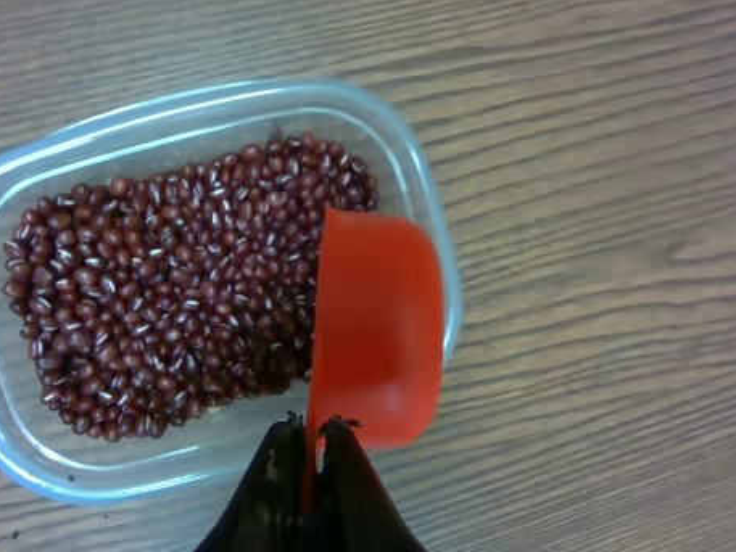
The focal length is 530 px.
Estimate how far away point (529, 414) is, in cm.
25.3
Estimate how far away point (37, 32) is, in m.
0.227
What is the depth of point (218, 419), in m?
0.204
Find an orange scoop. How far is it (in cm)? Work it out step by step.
Pixel: (377, 375)
Endpoints: (313, 354), (441, 365)
Apparent span = √((441 - 313)² + (365 - 354)²) = 128 px
Actual span ≈ 2.9 cm
Depth = focal length · actual span / apparent span = 530 · 2.9 / 128 = 12.0 cm
